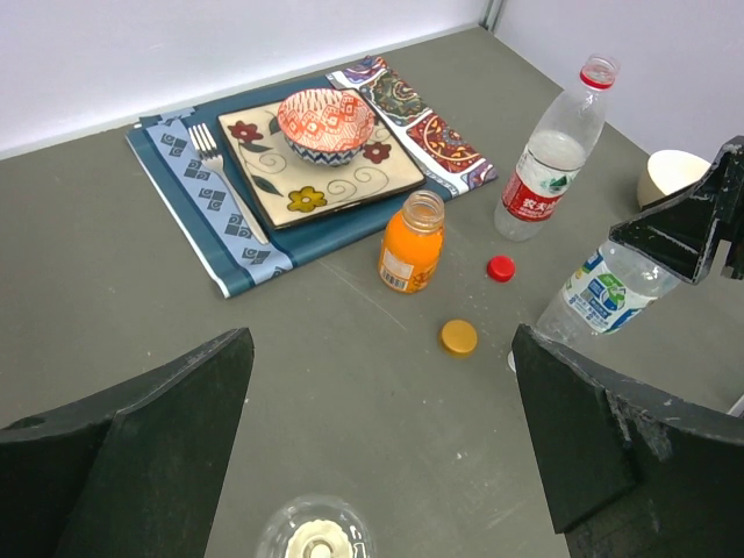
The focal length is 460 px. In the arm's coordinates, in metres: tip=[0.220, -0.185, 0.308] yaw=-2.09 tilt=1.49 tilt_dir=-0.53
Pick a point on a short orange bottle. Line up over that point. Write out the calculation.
Short orange bottle: at (414, 233)
Spot straight below the gripper: (337, 500)
Error right in the image ≈ 0.055 m
Error up in the image ≈ 0.219 m
Image right, in the arm's axes = (cos(yaw), sin(yaw)) = (cos(-2.09), sin(-2.09)) = (-0.496, -0.868)
Image up, in the arm's axes = (-sin(yaw), cos(yaw)) = (0.868, -0.496)
Move = error right × image right + error up × image up = 0.055 × (-0.496, -0.868) + 0.219 × (0.868, -0.496) = (0.163, -0.156) m
Goal = tip + move = (0.220, -0.185) + (0.163, -0.156) = (0.383, -0.341) m
Distance to move = √(0.163² + (-0.156)²) = 0.226 m
Lined up before the move (within 0.02 m)? 0.226 ≥ 0.02, so no
